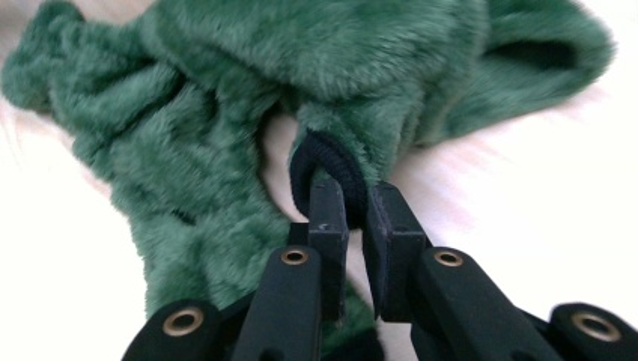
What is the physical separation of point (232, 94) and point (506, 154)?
13.2 centimetres

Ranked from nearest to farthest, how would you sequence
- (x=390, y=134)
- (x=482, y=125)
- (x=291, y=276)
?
(x=291, y=276) → (x=390, y=134) → (x=482, y=125)

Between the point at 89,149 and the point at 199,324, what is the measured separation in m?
0.131

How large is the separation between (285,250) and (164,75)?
11.4 cm

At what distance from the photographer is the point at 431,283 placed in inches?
2.50

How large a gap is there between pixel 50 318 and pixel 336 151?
0.443 ft

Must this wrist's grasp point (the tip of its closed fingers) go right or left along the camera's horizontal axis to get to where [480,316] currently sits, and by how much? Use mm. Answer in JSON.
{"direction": "right", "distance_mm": 18}

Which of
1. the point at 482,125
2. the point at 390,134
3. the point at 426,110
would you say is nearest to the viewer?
the point at 390,134

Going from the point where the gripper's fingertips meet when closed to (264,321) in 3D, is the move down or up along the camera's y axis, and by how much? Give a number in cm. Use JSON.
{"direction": "down", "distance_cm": 1.6}

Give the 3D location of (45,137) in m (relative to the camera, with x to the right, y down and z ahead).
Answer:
(-0.150, -0.023, 0.178)

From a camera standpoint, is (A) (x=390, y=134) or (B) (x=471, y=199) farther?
(B) (x=471, y=199)

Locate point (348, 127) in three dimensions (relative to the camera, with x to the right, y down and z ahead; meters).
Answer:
(0.010, -0.018, 0.108)

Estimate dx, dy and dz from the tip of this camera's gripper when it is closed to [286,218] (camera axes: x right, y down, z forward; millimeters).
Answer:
(-22, 10, 24)

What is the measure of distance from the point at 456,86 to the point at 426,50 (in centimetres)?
2.5

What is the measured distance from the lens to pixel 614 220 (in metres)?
0.138

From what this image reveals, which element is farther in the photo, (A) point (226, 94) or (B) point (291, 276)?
(A) point (226, 94)

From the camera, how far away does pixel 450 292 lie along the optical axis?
0.059 metres

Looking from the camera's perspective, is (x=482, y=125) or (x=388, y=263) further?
(x=482, y=125)

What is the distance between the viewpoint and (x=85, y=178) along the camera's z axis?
16.4 cm

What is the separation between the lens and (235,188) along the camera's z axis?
14.0 centimetres

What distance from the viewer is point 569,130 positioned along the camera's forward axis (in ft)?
0.529

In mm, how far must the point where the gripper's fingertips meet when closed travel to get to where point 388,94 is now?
38

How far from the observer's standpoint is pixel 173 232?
12.8cm

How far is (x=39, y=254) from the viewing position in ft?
0.476

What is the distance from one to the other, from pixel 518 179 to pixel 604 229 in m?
0.037

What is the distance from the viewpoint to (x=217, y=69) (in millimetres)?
145

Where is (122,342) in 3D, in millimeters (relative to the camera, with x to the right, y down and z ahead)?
(-76, 63, 126)
